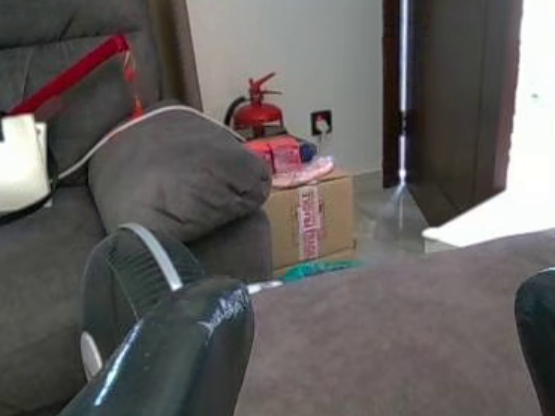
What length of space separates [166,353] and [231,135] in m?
1.061

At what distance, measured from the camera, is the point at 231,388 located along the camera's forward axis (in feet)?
0.286

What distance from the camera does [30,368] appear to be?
93.9cm

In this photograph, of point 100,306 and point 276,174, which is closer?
point 100,306

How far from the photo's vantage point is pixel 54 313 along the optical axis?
37.14 inches

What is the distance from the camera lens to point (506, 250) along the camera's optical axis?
25.66 inches

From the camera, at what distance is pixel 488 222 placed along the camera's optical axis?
3.949 feet

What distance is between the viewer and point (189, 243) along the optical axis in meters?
0.971

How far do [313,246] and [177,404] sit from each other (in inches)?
49.84

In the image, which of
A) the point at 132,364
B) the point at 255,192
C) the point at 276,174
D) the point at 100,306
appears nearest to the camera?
the point at 132,364

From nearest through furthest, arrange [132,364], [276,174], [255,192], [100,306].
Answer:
[132,364]
[100,306]
[255,192]
[276,174]

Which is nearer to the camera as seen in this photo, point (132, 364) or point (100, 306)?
point (132, 364)

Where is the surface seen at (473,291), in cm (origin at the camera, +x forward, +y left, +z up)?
(57.2, -19.1, -8.1)

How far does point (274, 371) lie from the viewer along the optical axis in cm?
49.1

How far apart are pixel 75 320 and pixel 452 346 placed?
636 millimetres

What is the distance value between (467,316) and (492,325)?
2.5 centimetres

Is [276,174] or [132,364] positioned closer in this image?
[132,364]

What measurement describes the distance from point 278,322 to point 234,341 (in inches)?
18.00

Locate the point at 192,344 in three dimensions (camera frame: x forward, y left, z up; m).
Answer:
(0.074, 0.010, -0.017)

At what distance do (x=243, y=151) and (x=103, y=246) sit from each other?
305 mm

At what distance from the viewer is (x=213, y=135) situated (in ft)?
3.593

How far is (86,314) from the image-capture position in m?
0.809

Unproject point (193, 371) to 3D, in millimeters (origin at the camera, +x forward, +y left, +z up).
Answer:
(70, 10, -19)
